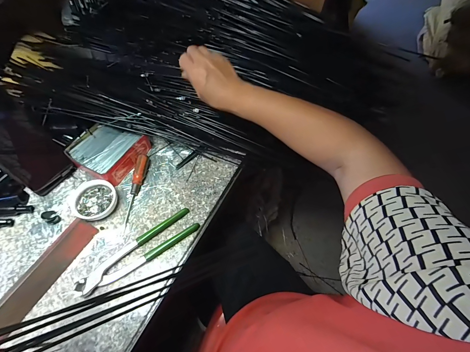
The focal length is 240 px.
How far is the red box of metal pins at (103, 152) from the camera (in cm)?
46.7
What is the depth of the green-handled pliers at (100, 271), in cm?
39.2
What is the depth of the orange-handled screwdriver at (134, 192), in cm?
43.8
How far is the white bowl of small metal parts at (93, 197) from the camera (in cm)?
42.7
